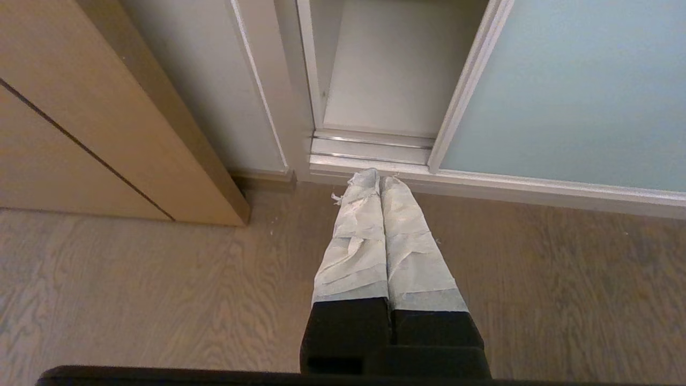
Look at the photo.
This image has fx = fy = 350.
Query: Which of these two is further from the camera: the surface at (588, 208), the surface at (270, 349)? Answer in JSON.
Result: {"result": "surface at (588, 208)"}
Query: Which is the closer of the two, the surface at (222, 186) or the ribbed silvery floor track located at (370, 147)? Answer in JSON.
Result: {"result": "surface at (222, 186)"}
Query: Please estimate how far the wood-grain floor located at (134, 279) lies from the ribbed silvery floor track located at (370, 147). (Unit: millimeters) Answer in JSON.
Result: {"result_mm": 579}
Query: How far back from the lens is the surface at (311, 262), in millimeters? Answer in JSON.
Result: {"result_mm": 741}
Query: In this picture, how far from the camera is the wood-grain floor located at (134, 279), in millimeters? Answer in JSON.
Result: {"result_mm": 729}
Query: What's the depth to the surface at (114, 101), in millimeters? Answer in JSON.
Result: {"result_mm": 393}
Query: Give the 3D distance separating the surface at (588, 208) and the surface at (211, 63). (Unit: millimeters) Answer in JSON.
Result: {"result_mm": 833}
